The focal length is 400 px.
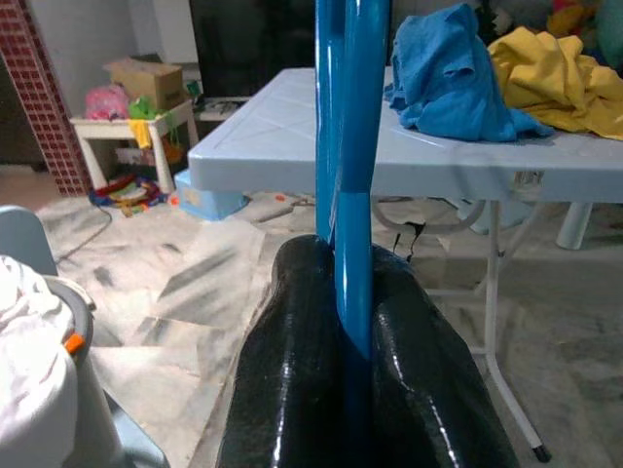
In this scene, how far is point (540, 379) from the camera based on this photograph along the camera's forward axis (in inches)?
40.99

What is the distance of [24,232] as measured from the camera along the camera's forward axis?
24.32 inches

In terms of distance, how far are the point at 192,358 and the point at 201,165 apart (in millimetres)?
853

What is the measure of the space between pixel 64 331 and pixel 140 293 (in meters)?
1.045

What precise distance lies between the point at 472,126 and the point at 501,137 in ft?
0.127

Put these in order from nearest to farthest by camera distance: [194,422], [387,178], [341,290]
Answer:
[341,290] < [387,178] < [194,422]

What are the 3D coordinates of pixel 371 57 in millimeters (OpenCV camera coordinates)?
(10, -30, 69)

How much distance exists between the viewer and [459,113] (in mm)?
485

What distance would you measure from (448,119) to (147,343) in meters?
1.090

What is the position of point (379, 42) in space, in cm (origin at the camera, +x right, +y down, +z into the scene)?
(1.1, -3.3, 6.9)

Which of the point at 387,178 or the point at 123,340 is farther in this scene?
the point at 123,340

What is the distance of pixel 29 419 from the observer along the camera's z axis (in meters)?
0.344

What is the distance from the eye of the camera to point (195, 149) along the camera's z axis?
466 mm

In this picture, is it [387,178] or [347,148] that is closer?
[347,148]

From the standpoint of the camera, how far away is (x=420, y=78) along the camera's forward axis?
1.657 feet

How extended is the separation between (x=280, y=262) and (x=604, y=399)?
1.230 m

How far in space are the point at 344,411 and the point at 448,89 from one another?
1.668 ft

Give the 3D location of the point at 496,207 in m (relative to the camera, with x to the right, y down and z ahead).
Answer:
(0.394, -0.053, 0.866)

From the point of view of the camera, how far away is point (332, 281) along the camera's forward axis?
7.3cm

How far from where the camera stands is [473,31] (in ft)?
1.633

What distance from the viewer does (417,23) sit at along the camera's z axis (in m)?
0.540

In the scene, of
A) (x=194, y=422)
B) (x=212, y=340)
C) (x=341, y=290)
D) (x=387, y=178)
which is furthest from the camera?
(x=212, y=340)

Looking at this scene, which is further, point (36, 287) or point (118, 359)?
point (118, 359)
